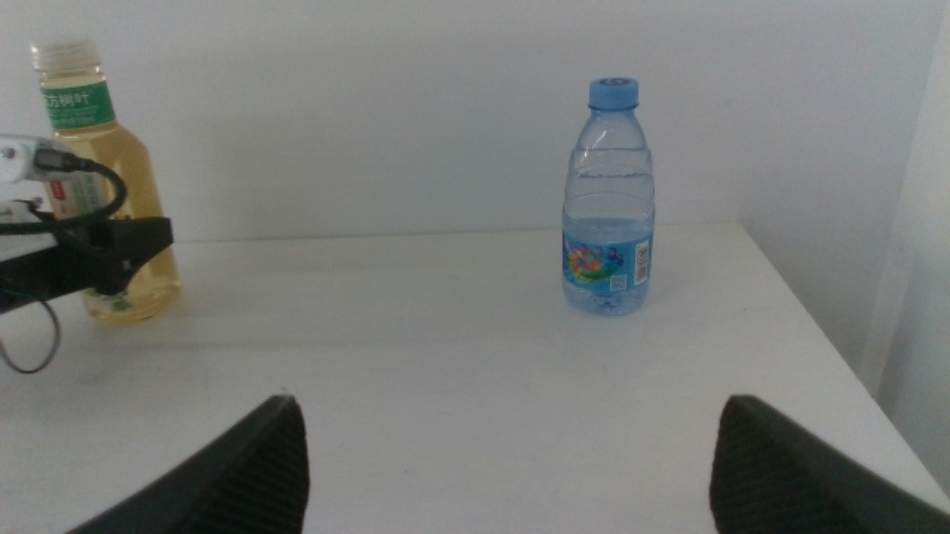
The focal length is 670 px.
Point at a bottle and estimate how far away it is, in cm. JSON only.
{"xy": [609, 187], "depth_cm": 46.1}
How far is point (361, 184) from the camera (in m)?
0.646
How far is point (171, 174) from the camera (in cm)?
64.7
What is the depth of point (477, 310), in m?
0.522
